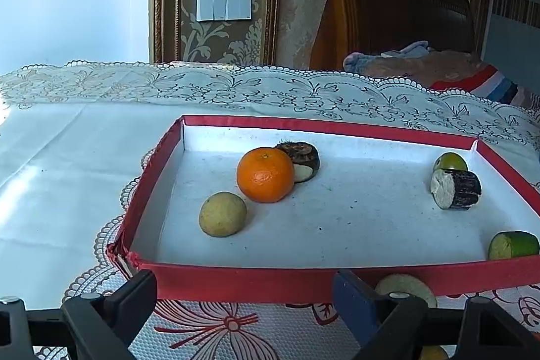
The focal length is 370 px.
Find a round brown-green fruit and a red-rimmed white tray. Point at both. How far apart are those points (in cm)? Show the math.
Round brown-green fruit: at (223, 213), depth ≈ 23.0 cm
Red-rimmed white tray: at (368, 216), depth ≈ 27.0 cm
Gap in the image plane ≈ 10.7 cm
Depth gap = 27.0 - 23.0 = 4.0 cm
Straight-line distance = sqrt(gap in the image plane^2 + depth gap^2) = sqrt(10.7^2 + 4.0^2) = 11.4 cm
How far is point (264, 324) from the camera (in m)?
0.18
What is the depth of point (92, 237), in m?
0.23
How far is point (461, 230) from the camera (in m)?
0.26
